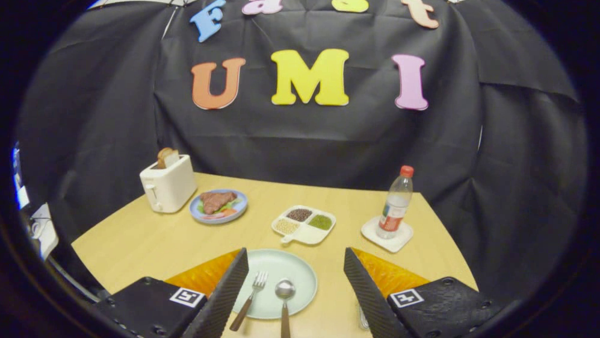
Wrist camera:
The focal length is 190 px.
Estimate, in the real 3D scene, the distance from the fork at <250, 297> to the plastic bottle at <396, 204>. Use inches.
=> 15.6 in
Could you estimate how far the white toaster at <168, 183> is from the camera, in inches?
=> 19.8 in
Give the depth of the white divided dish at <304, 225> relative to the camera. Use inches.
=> 20.5 in
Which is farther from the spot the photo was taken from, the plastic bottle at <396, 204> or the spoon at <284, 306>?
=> the plastic bottle
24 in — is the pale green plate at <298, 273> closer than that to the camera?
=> yes
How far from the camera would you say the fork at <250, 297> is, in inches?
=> 11.0 in
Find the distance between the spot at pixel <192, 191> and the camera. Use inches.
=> 26.3 in
